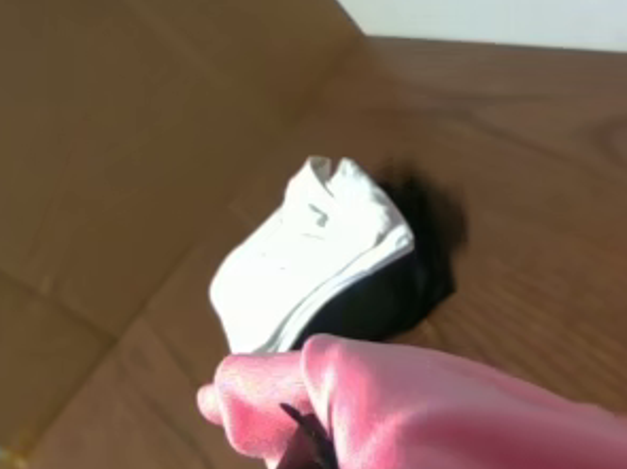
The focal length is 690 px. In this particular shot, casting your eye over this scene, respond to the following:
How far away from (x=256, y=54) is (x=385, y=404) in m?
0.958

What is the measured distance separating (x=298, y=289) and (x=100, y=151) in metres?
0.428

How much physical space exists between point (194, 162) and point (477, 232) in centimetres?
48.5

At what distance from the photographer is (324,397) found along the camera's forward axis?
0.101 metres

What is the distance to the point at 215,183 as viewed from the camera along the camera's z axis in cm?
103.0

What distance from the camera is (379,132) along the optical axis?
0.883m

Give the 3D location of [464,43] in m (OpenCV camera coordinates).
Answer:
(0.195, -0.246, 0.869)

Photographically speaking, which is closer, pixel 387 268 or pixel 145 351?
pixel 387 268

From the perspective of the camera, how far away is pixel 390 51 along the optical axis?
985 millimetres

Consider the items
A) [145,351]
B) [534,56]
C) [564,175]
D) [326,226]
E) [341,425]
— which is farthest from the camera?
[145,351]

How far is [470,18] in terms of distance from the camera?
2.688 feet

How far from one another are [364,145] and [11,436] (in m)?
0.641

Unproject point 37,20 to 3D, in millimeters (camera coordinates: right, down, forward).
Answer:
(-341, -266, 863)

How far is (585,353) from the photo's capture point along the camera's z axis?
1.696 feet

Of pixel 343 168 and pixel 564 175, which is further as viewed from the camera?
pixel 343 168

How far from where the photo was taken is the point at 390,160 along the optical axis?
83.0 centimetres

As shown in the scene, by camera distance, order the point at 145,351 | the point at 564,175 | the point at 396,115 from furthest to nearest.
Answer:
the point at 145,351
the point at 396,115
the point at 564,175

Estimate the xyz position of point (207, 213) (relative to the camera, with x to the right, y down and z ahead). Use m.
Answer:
(-0.156, -0.032, 1.038)

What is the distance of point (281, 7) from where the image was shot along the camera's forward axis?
39.37 inches

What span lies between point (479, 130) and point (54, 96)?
53.9cm

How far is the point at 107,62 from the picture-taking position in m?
0.915

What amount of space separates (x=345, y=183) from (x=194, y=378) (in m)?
0.311

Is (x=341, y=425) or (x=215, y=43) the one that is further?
(x=215, y=43)
